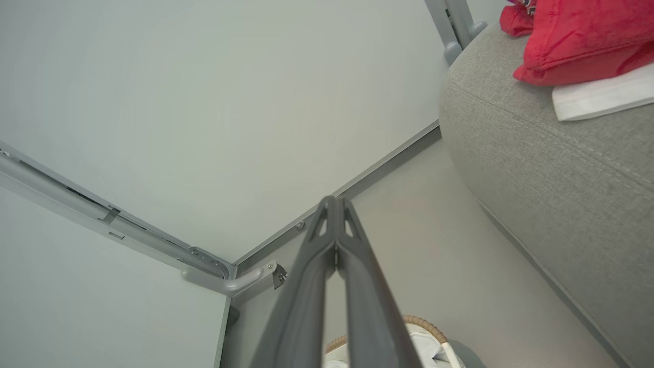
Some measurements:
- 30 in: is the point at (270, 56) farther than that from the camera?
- No
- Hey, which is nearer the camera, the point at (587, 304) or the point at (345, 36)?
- The point at (587, 304)
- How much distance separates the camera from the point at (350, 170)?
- 29.7 in
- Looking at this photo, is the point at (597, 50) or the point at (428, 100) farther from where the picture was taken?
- The point at (428, 100)
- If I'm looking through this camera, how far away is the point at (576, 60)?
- 6.6 in
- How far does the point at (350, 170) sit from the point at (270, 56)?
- 14.7 in
